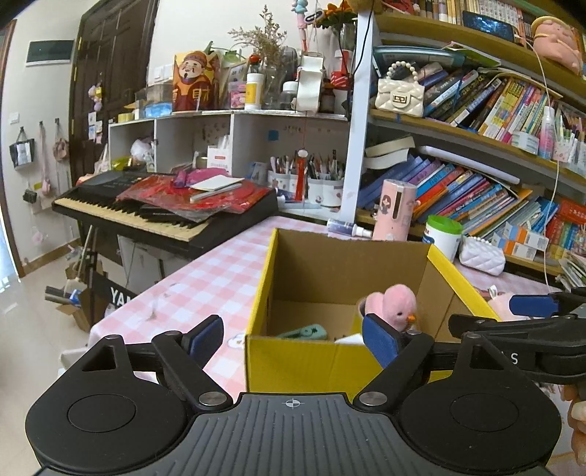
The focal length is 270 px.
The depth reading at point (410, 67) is 53 cm.
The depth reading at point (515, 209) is 60 cm.
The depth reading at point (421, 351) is 8 cm.
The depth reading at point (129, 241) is 126 cm.
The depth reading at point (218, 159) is 92 cm.
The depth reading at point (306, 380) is 20 cm.
